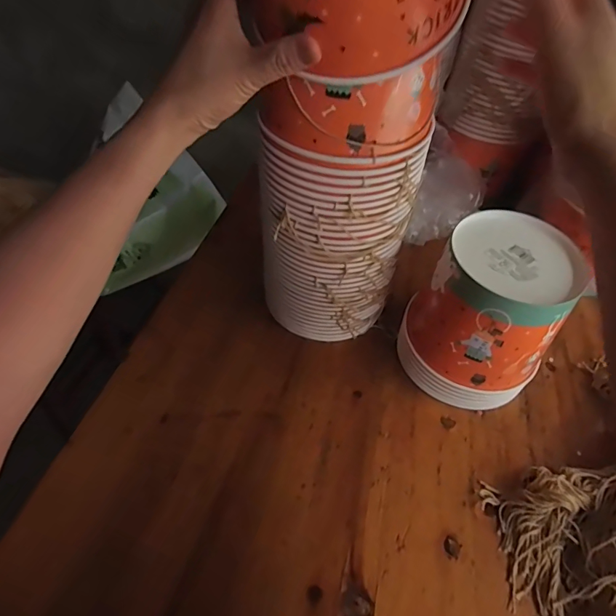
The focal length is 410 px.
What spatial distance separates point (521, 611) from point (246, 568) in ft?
0.807

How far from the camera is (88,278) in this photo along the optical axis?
0.268 m

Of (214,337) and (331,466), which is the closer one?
(331,466)

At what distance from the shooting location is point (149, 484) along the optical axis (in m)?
0.422

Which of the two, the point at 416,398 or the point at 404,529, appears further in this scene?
the point at 416,398

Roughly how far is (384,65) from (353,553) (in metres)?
0.409

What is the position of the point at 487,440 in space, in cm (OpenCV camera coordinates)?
(20.2, 14.9, 45.6)

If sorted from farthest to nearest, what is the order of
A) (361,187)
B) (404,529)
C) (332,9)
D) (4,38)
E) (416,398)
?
1. (4,38)
2. (416,398)
3. (404,529)
4. (361,187)
5. (332,9)

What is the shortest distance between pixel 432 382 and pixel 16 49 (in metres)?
1.562

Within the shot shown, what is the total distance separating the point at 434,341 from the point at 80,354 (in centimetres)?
86.9

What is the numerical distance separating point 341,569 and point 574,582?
0.691 ft

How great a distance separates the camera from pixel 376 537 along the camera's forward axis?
39.2 centimetres

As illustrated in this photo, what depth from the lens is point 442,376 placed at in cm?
45.5

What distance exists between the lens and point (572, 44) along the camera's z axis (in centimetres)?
20.4

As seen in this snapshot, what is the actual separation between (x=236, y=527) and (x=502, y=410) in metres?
0.323

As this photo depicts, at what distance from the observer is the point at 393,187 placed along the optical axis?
0.360 meters

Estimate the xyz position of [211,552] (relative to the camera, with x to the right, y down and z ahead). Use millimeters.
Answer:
(-89, 226, 383)

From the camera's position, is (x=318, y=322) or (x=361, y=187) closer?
(x=361, y=187)

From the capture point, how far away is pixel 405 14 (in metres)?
0.250

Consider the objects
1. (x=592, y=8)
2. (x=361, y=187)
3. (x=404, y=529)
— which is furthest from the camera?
(x=404, y=529)

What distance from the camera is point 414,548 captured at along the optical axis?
38.6cm

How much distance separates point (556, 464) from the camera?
43.8 centimetres

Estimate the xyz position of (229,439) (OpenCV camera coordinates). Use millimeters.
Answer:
(-85, 143, 450)
